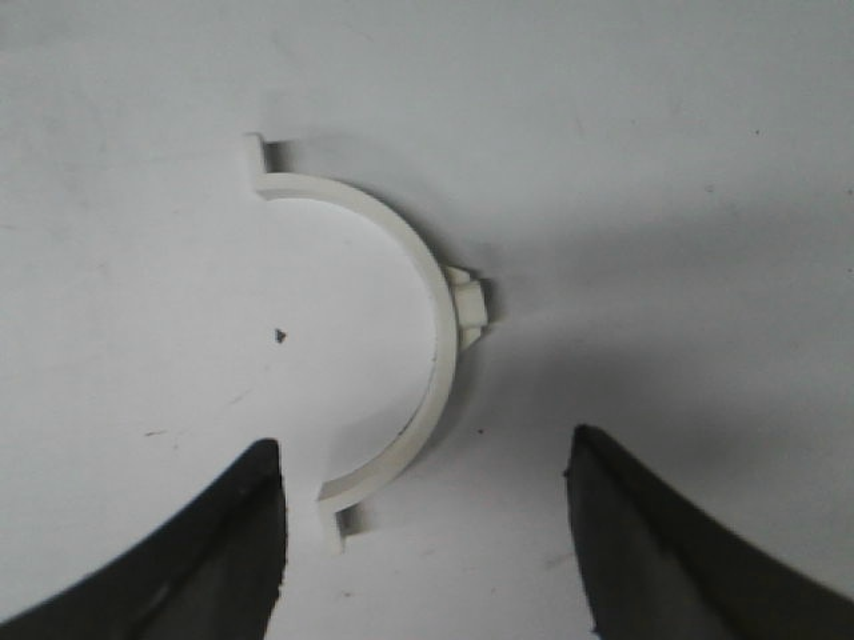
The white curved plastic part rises 2 cm from the tabletop.
